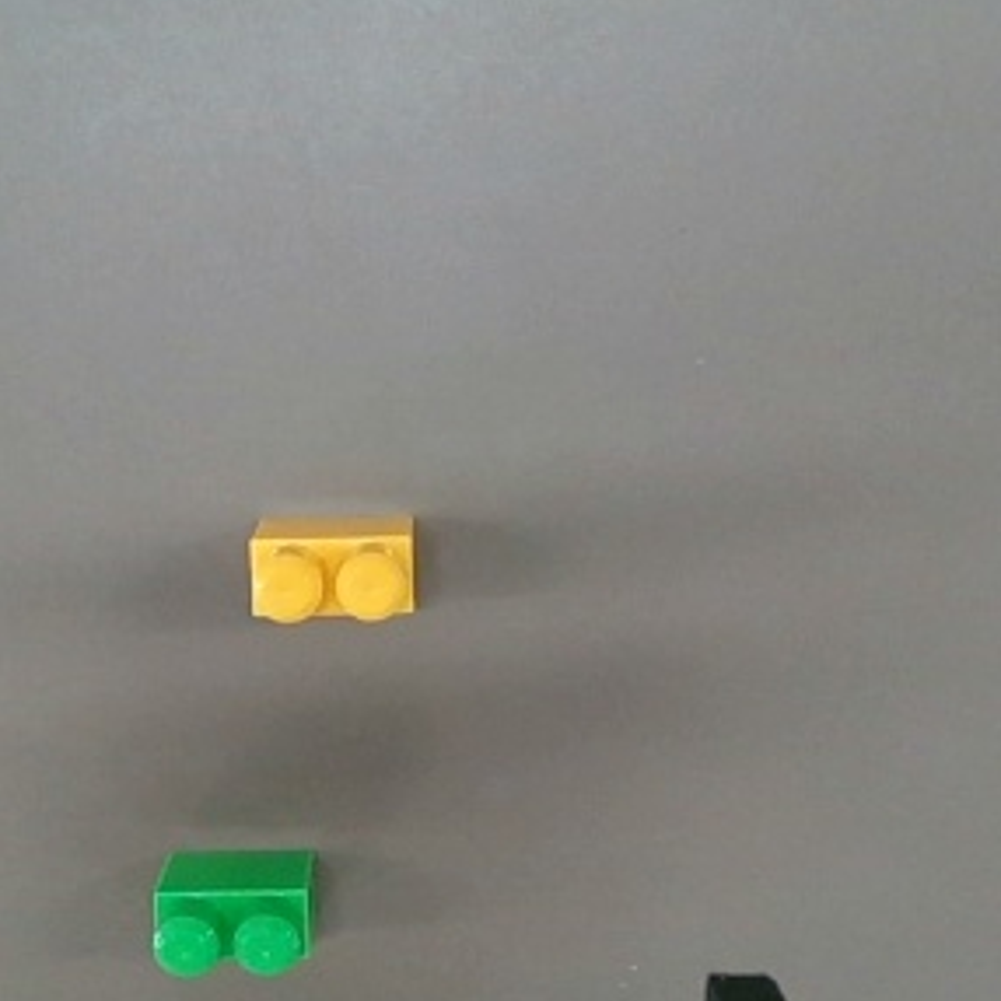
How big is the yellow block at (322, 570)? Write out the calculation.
Physical span ≈ 6.0 cm
Opposite edges: (253, 572), (414, 568)
Span in the image = sqrt((414 - 253)^2 + (572 - 568)^2) = 161 px
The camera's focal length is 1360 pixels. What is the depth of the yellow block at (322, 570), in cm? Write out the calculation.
Distance = focal length * physical span / span in the image = 1360 * 6.0 / 161 = 50.7 cm
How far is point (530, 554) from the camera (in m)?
0.55
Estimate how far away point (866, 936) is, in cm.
58.7
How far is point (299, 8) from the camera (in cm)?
51.2
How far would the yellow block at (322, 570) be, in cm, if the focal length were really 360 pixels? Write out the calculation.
Distance = focal length * physical span / span in the image = 360 * 6.0 / 161 = 13.4 cm
